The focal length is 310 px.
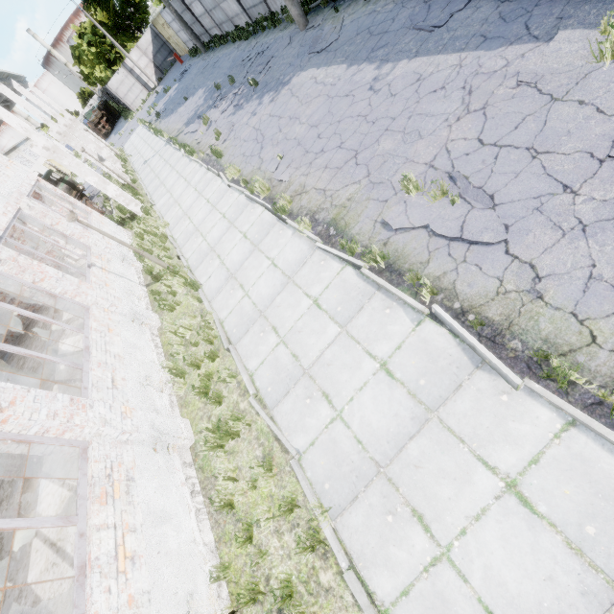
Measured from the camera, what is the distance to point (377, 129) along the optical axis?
7.32 metres

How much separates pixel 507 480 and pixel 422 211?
13.6 ft

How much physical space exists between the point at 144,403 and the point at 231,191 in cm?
750

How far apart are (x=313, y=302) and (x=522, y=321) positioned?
135 inches

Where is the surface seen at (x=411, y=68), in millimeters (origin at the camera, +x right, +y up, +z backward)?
(2569, 5885, -7578)

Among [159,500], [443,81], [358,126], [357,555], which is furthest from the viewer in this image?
[358,126]

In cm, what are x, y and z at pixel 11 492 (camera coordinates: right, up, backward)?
(-751, -471, -779)

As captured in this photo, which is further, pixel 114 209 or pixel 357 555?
pixel 114 209

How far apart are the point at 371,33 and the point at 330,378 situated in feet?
36.0

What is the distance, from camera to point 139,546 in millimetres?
4219

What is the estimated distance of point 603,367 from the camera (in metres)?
3.20

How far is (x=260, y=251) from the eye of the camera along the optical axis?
8.02 m

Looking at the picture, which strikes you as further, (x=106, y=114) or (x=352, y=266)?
(x=106, y=114)

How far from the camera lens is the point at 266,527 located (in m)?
4.48

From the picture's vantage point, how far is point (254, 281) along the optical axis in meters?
7.59

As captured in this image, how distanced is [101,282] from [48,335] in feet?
17.1

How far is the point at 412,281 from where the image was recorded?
479 centimetres

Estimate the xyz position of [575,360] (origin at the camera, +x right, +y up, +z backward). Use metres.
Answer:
(2.93, -0.58, -3.36)

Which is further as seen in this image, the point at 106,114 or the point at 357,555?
the point at 106,114

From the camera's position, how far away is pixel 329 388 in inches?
198

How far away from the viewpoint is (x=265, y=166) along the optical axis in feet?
33.0

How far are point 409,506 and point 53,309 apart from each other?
16341 millimetres

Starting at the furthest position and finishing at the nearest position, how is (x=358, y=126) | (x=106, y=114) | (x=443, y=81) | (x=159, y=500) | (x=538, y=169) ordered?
1. (x=106, y=114)
2. (x=358, y=126)
3. (x=443, y=81)
4. (x=159, y=500)
5. (x=538, y=169)
